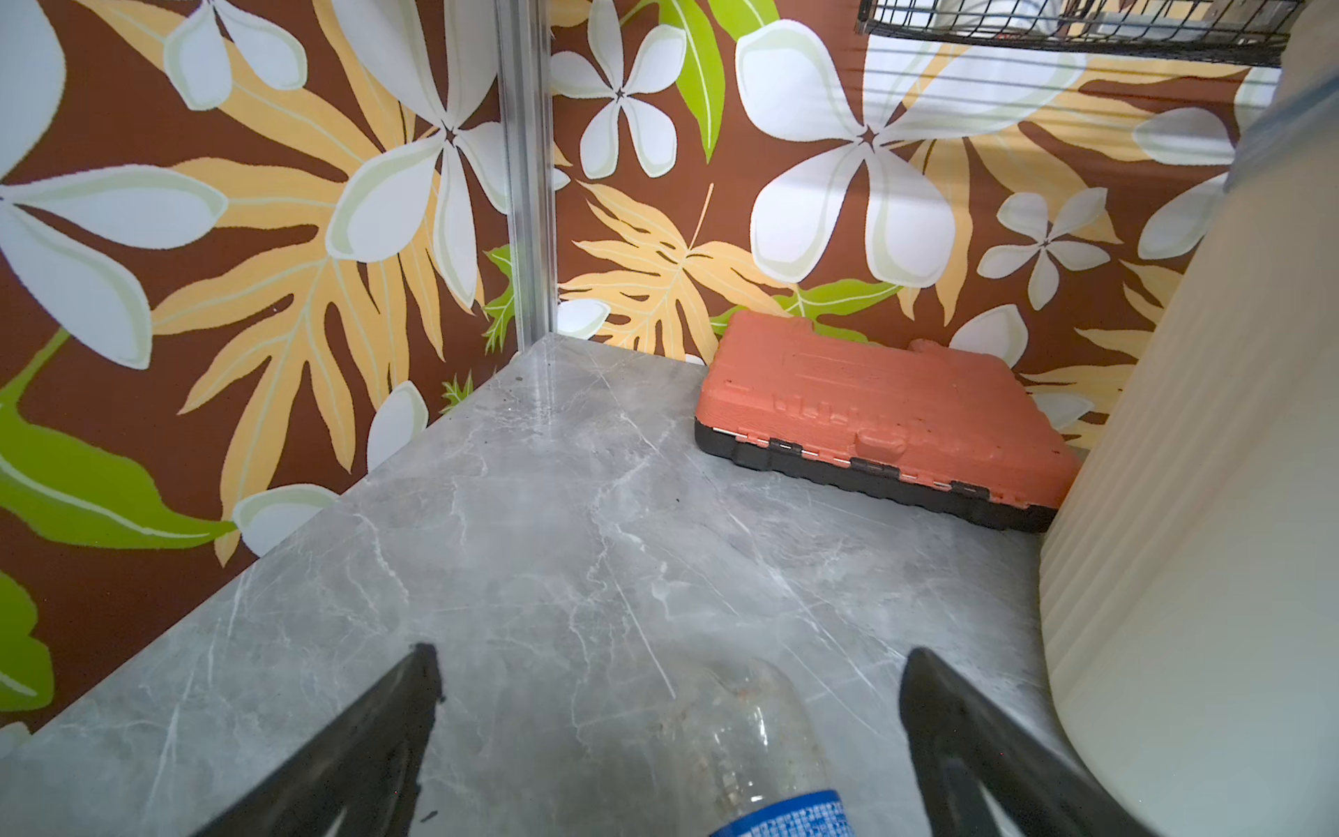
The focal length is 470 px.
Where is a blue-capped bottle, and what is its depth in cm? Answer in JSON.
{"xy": [746, 762], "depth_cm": 20.4}
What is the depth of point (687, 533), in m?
0.310
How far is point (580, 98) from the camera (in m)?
0.457
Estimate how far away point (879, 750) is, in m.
0.213
